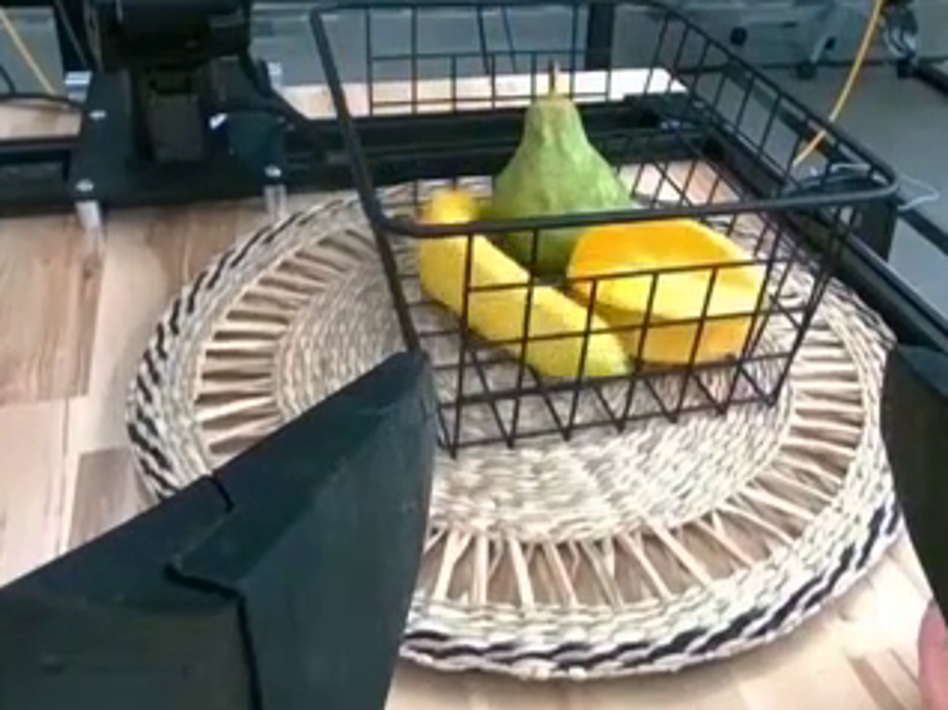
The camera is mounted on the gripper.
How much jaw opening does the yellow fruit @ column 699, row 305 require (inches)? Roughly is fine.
3
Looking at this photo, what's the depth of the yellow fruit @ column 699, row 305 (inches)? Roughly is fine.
18
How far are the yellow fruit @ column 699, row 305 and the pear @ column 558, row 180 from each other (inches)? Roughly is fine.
4
